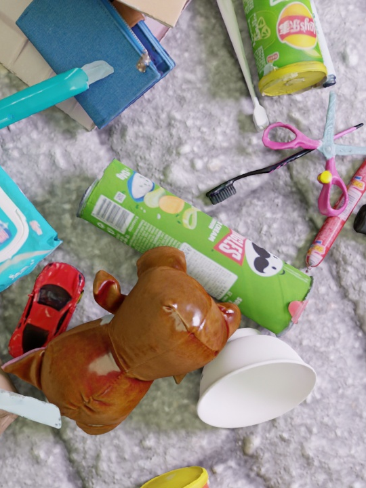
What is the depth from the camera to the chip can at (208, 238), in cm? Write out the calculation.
Edge pixels: (91, 184), (301, 311)
Real size parallel to the image plane ≈ 24.3 cm
Size in pixels = √((301 - 91)² + (311 - 184)²) = 245 px
Focal length ≈ 620 px
Depth = focal length · real size / size in pixels = 620 · 24.3 / 245 = 61.5 cm
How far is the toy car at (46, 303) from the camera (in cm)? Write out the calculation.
Edge pixels: (59, 262), (15, 357)
Real size parallel to the image plane ≈ 10.5 cm
Size in pixels = √((59 - 15)² + (357 - 262)²) = 105 px
Depth = focal length · real size / size in pixels = 620 · 10.5 / 105 = 62.0 cm
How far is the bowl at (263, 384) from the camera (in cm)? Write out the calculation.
Edge pixels: (200, 381), (316, 380)
Real size parallel to the image plane ≈ 11.4 cm
Size in pixels = √((316 - 200)² + (381 - 380)²) = 116 px
Depth = focal length · real size / size in pixels = 620 · 11.4 / 116 = 60.9 cm
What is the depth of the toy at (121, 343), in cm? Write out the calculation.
Edge pixels: (42, 393), (184, 254)
Real size parallel to the image plane ≈ 18.3 cm
Size in pixels = √((184 - 42)² + (393 - 254)²) = 199 px
Depth = focal length · real size / size in pixels = 620 · 18.3 / 199 = 57.0 cm
